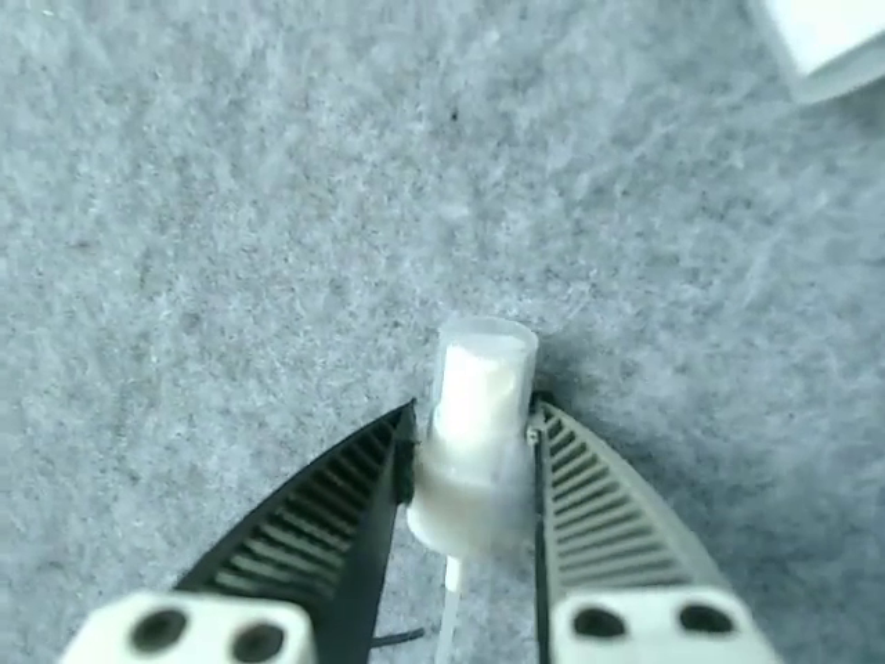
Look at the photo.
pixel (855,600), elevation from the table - 0.0 inches
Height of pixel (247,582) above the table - 2.2 inches
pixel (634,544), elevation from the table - 1.2 inches
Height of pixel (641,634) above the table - 1.9 inches
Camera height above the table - 4.1 inches
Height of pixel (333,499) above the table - 1.4 inches
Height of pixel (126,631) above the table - 2.7 inches
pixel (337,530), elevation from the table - 1.6 inches
